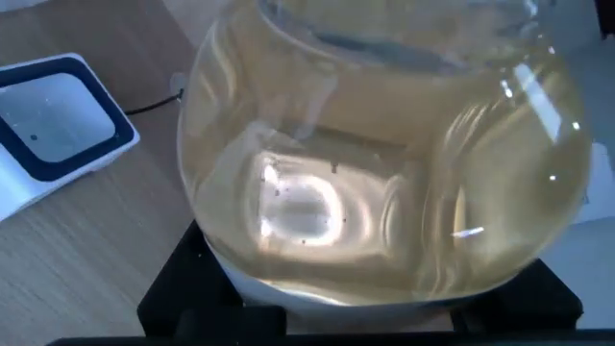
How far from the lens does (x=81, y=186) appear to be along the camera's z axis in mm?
302

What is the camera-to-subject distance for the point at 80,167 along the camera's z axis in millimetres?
292

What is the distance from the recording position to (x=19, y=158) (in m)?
0.26

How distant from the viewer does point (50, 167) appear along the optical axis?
0.891 feet
